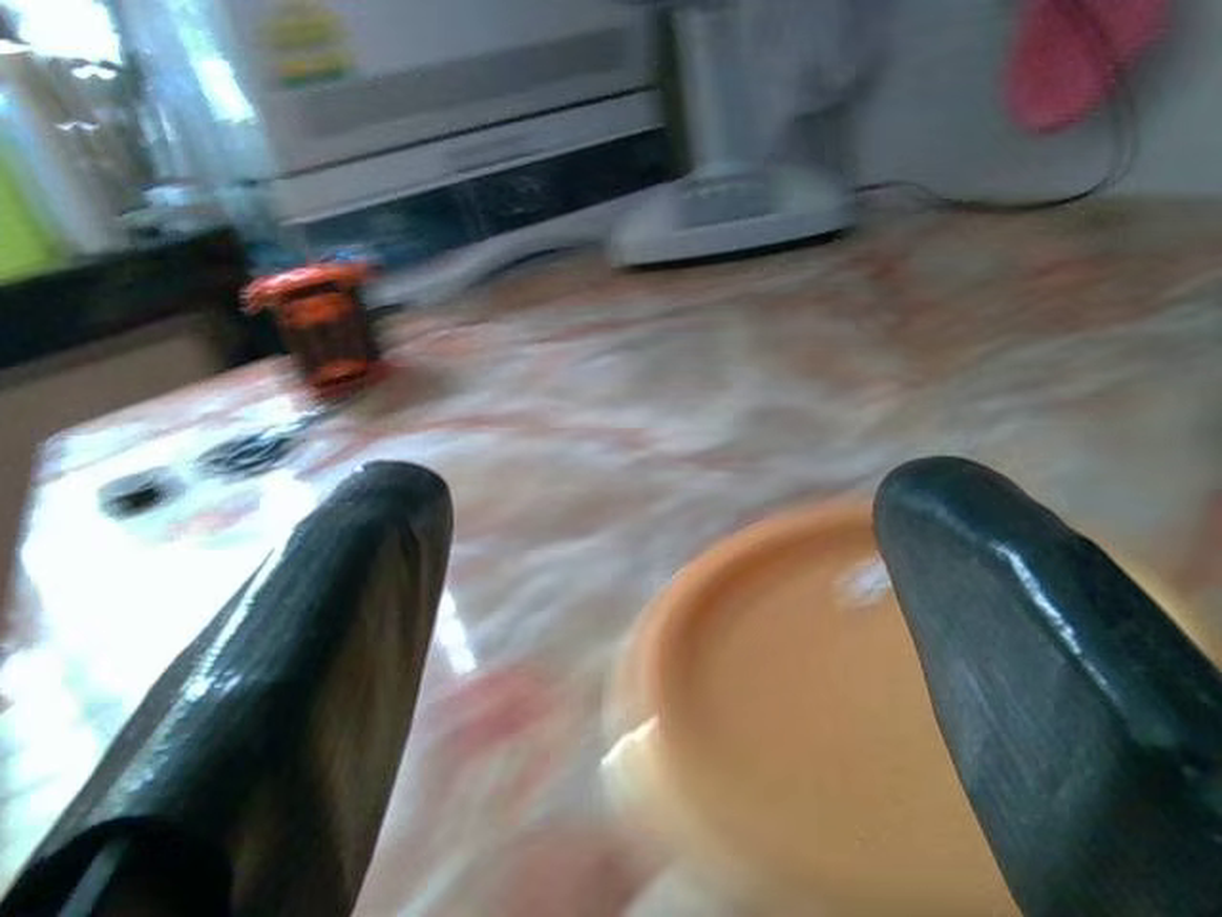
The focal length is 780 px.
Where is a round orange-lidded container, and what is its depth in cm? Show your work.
Pixel: (316, 304)
Endpoints: (304, 266), (330, 399)
Span in the image = √((330 − 304)² + (399 − 266)²) = 136 px
Physical span ≈ 10.3 cm
Depth = focal length × physical span ÷ span in the image = 780 × 10.3 ÷ 136 = 59.1 cm
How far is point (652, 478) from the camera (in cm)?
39.7
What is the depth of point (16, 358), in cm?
91.4
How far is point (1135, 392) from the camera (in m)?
0.373
